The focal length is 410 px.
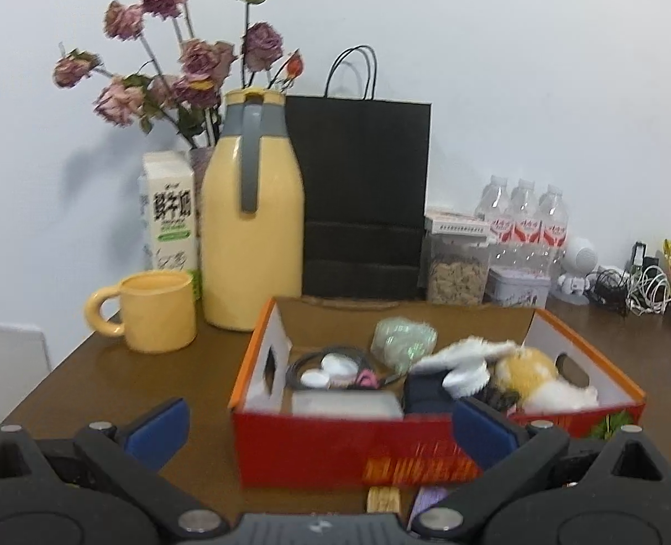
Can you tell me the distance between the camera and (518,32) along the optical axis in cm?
66.6

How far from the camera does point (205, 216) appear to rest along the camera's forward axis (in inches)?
20.16

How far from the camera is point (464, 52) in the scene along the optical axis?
679 mm

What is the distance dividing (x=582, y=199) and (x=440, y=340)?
54.5cm

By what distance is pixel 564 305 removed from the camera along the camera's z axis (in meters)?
0.722

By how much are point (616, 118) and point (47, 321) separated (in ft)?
4.506

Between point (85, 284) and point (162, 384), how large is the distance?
0.538 m

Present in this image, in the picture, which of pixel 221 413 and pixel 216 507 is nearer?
pixel 216 507

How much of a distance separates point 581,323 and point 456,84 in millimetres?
487

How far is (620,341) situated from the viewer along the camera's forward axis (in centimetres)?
56.2

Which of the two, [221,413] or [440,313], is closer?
[221,413]

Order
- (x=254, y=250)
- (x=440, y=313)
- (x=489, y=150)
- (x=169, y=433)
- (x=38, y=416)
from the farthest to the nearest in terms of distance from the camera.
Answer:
1. (x=489, y=150)
2. (x=254, y=250)
3. (x=440, y=313)
4. (x=38, y=416)
5. (x=169, y=433)

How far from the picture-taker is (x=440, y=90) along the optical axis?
27.55 inches

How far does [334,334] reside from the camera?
47.1cm

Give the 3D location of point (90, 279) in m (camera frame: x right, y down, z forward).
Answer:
(-0.522, 0.009, 0.771)

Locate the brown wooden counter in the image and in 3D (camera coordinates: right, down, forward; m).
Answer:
(114, 383), at (-0.232, 0.114, 0.378)

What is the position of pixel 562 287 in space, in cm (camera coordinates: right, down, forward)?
(47.0, 2.5, 76.4)

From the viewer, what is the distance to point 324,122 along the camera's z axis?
62.0 cm
